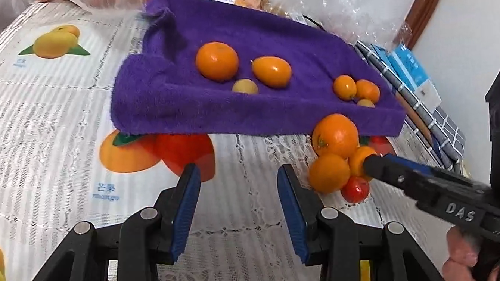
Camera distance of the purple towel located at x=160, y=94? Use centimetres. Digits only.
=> 14.1
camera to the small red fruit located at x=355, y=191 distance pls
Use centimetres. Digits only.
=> 16.4
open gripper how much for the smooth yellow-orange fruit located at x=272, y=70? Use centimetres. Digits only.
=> 4.3
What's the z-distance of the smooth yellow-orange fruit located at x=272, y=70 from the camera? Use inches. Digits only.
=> 9.1
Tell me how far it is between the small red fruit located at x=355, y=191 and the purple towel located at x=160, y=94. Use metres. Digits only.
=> 0.167
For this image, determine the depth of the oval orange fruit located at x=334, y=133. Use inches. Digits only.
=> 7.1
